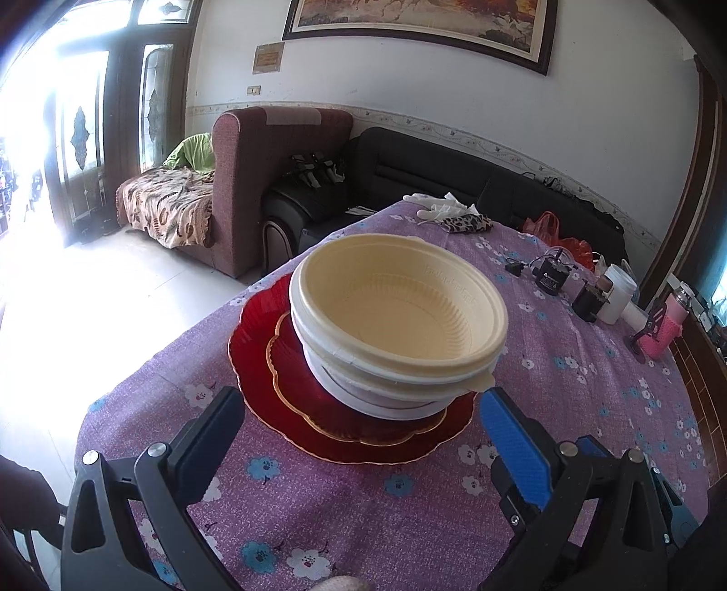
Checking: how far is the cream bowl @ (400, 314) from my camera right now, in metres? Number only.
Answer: 0.232
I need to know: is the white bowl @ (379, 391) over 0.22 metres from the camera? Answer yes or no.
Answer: no
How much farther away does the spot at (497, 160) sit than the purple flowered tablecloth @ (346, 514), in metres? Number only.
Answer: 1.265
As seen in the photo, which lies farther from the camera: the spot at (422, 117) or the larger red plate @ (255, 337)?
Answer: spot at (422, 117)
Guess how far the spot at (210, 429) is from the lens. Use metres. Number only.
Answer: 0.075
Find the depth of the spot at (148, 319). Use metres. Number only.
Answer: 1.126
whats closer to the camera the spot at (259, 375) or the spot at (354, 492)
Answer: spot at (354, 492)
